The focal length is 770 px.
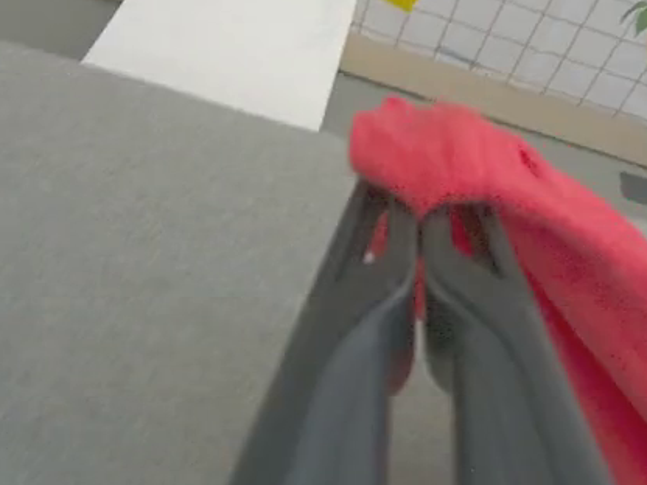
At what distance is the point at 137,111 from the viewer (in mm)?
379

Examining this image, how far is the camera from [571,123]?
95.2cm

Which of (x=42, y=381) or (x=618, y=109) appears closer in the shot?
(x=42, y=381)

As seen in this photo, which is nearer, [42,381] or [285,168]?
[42,381]

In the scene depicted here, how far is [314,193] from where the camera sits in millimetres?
368

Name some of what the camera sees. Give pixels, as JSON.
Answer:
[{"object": "red fabric", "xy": [489, 182]}]

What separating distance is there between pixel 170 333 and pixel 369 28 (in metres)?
0.664

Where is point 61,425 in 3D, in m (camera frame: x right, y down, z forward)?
(-0.089, 0.060, 0.279)

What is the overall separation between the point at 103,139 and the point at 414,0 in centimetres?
57.6

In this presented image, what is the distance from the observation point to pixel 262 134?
386 millimetres

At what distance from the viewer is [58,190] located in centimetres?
33.7

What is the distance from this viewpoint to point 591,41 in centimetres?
84.6

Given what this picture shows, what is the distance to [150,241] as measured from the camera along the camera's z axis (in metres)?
0.330

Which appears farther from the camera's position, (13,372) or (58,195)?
(58,195)

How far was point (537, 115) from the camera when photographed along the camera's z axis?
3.123ft

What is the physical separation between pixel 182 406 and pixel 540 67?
0.729m

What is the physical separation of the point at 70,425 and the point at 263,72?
497 millimetres

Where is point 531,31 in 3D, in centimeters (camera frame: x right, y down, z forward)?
(24.3, -24.8, 85.2)
